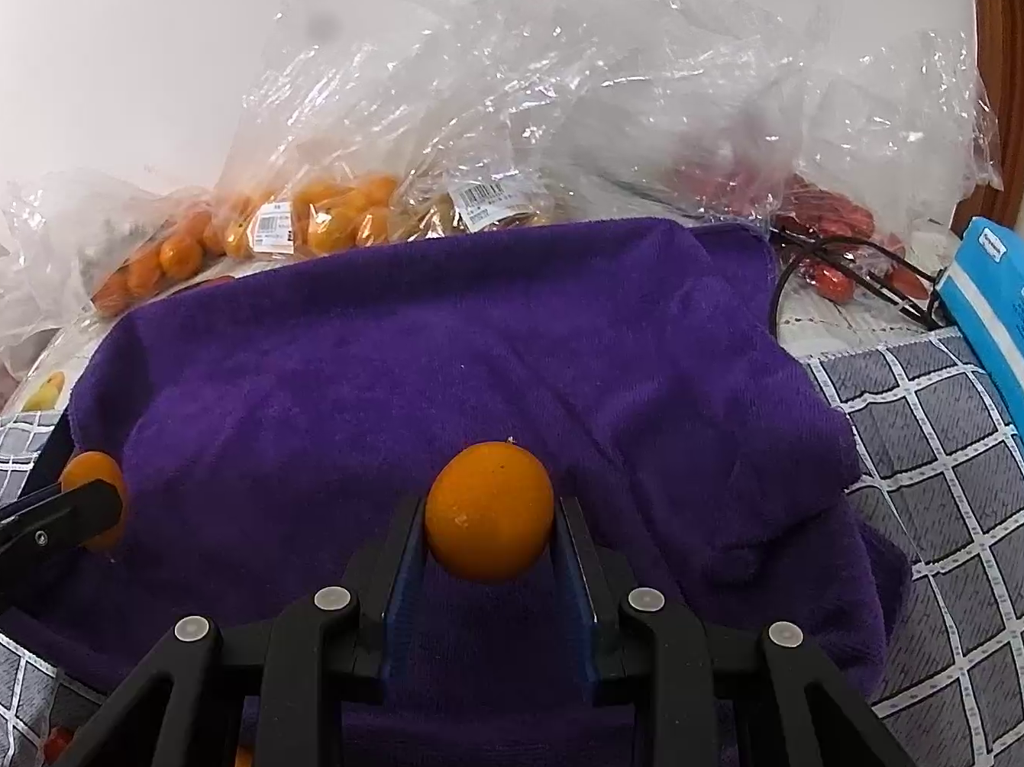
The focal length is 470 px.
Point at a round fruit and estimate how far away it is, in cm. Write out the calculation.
Pixel: (490, 499)
Edge pixels: (425, 512), (553, 512)
Apparent size = 553 - 425 = 128 px
Actual size ~ 3.0 cm
Distance = focal length * actual size / apparent size = 470 * 3.0 / 128 = 11.0 cm
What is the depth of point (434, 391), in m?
0.19
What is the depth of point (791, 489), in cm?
10.6
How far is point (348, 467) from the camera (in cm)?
16.8
